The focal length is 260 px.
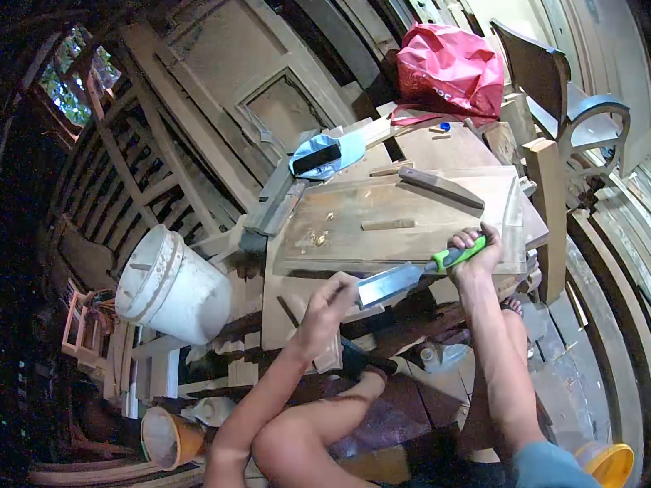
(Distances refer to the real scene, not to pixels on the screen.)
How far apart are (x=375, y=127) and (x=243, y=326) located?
0.76 metres

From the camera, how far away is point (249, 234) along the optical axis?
812 mm

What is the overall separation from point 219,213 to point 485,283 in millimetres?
1162

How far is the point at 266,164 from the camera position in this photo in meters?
0.98

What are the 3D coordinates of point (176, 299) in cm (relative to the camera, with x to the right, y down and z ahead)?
(-37.1, 13.6, 55.2)

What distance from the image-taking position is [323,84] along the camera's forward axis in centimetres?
86.8

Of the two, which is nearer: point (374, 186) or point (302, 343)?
point (302, 343)

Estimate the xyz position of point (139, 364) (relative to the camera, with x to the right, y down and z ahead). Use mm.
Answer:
(-953, 613, 943)

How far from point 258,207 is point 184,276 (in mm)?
318

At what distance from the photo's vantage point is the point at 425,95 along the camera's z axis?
26.43 inches

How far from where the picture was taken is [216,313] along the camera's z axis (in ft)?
2.24

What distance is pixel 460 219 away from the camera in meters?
0.46

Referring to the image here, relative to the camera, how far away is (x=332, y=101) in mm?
909

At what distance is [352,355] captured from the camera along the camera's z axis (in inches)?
24.41

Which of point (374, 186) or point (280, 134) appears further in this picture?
point (280, 134)

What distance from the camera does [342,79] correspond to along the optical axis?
103.6 centimetres

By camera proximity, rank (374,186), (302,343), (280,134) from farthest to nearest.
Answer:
(280,134), (374,186), (302,343)

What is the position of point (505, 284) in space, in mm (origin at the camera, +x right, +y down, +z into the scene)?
(432, 93, 497)

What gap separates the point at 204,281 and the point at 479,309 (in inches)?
25.75

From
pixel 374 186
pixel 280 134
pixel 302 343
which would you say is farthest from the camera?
pixel 280 134

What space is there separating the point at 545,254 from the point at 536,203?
19.2cm

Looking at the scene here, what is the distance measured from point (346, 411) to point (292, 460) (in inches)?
6.56
